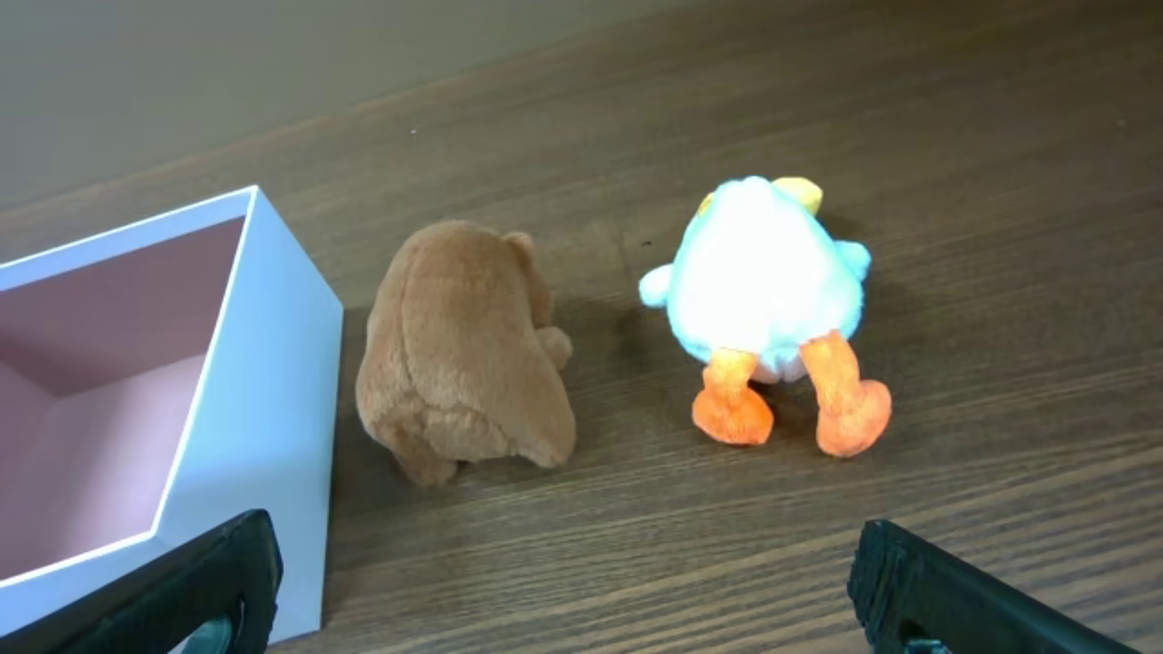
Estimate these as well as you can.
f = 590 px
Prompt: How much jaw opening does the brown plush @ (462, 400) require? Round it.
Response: 9cm

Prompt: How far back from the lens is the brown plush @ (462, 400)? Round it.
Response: 21cm

